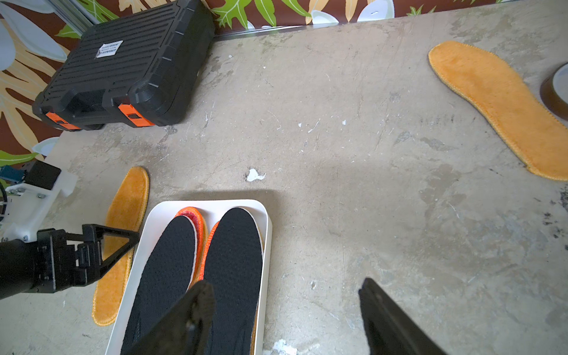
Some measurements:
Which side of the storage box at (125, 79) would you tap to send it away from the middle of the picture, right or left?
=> right
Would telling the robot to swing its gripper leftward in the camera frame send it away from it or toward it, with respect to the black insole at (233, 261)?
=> toward it
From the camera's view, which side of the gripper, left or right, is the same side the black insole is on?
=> left
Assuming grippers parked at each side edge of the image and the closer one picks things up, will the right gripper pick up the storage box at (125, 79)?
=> no
